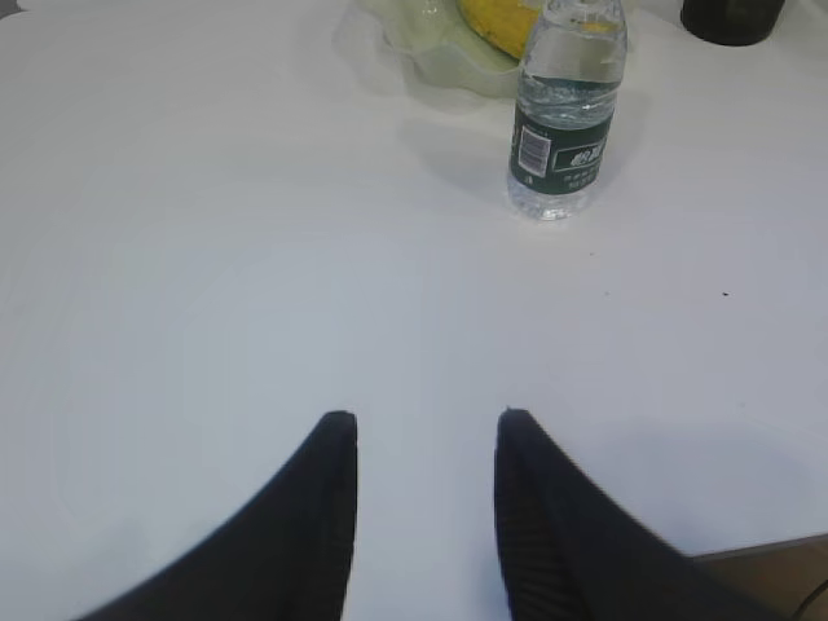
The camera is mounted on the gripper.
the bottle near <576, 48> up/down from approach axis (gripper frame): up by 7.1 centimetres
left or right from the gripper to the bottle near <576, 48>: right
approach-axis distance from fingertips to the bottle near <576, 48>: 26.5 centimetres
